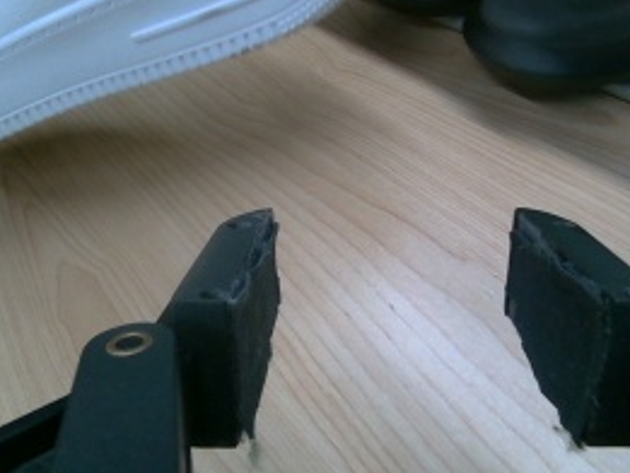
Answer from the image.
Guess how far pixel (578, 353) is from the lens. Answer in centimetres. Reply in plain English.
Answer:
About 7.4 cm.
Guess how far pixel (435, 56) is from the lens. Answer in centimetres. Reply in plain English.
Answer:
About 27.6 cm.
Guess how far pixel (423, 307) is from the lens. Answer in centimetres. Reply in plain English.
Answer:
About 19.7 cm.
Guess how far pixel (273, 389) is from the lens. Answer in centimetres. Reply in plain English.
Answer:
About 19.6 cm.
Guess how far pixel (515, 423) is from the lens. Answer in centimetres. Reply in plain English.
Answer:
About 16.5 cm.
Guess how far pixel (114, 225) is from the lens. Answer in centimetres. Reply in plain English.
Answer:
About 27.2 cm.
